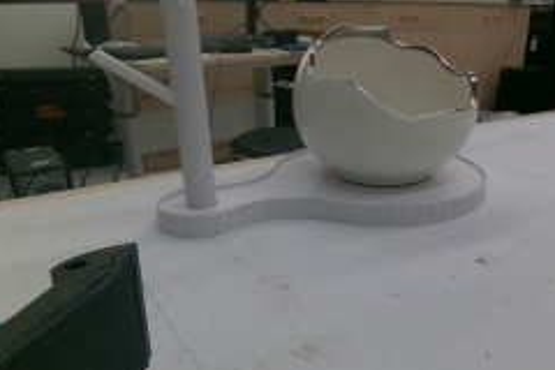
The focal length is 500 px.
Side to side, the width of the bowl at (364, 135) is about 0.124 m.
From the viewpoint of this photo, the bowl at (364, 135) is 0.328 m away.
